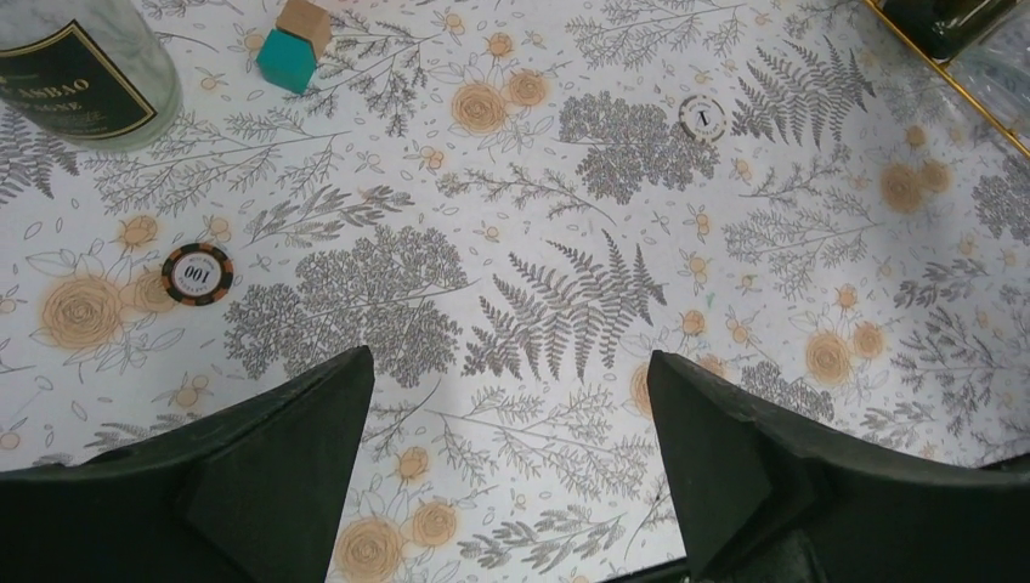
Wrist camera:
Any idea how far the teal cube at pixel (288,63) is from the poker chip at pixel (198,266)? Use cm.

13.9

Is the poker chip at pixel (198,266)'s width bigger than 8.2 cm?

No

Let me know whether the round token at pixel (702,115) exceeds 1.8 cm in width.

Yes

Which is more close to camera, the teal cube or the round token at pixel (702,115)?

teal cube

Estimate depth: the poker chip at pixel (198,266). Use cm.

31.8

